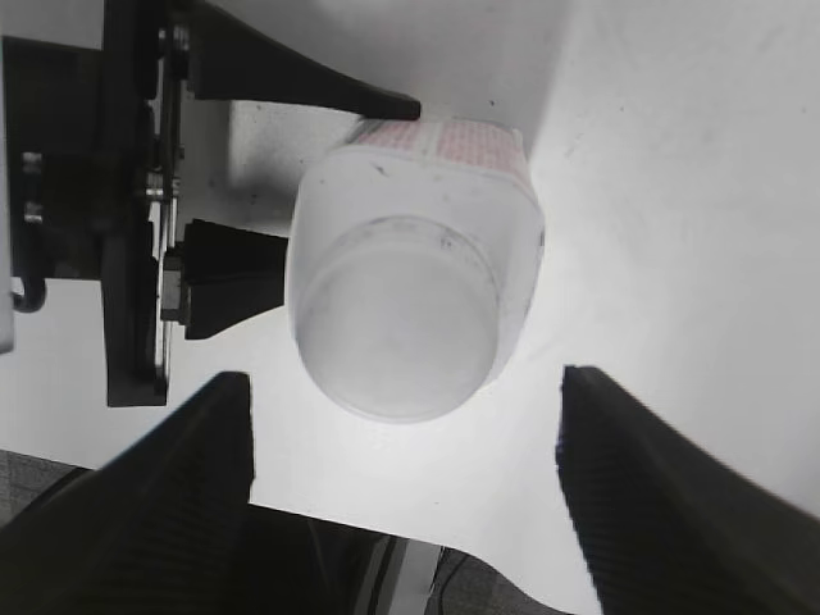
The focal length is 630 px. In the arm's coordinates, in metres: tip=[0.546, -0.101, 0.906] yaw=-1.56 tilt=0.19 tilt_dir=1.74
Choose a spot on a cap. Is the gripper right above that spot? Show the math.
Cap: at (393, 319)
Where the gripper would land: (408, 410)
Error right in the image ~ -0.003 m
Error up in the image ~ 0.019 m
Image right, in the arm's axes = (cos(yaw), sin(yaw)) = (cos(-1.56), sin(-1.56)) = (0.011, -1.000)
Image up, in the arm's axes = (-sin(yaw), cos(yaw)) = (1.000, 0.011)
Move = error right * image right + error up * image up = -0.003 * (0.011, -1.000) + 0.019 * (1.000, 0.011) = (0.019, 0.003) m
Goal = tip + move = (0.546, -0.101) + (0.019, 0.003) = (0.565, -0.098) m
Distance to move = sqrt(0.019**2 + 0.003**2) = 0.019 m
Lined up (within 0.02 m)? 0.019 < 0.02, so yes
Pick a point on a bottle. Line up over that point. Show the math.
Bottle: at (514, 231)
Where the gripper would land: (408, 410)
Error right in the image ~ 0.018 m
Error up in the image ~ 0.028 m
Image right, in the arm's axes = (cos(yaw), sin(yaw)) = (cos(-1.56), sin(-1.56)) = (0.011, -1.000)
Image up, in the arm's axes = (-sin(yaw), cos(yaw)) = (1.000, 0.011)
Move = error right * image right + error up * image up = 0.018 * (0.011, -1.000) + 0.028 * (1.000, 0.011) = (0.028, -0.018) m
Goal = tip + move = (0.546, -0.101) + (0.028, -0.018) = (0.574, -0.119) m
Distance to move = sqrt(0.028**2 + (-0.018)**2) = 0.033 m
Lined up to begin with (within 0.02 m)? 0.033 >= 0.02, so no
